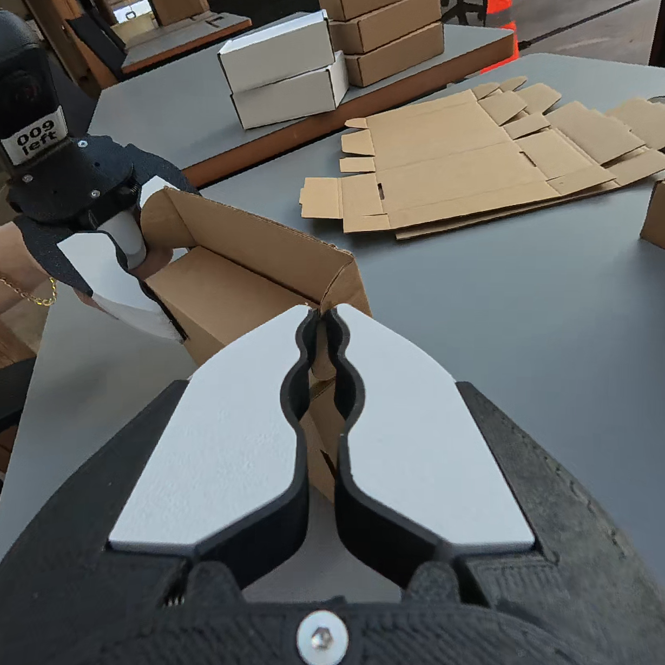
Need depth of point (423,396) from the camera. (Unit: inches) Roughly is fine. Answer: 4 inches
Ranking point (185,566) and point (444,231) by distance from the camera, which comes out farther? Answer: point (444,231)
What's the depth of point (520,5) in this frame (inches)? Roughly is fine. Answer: 156 inches
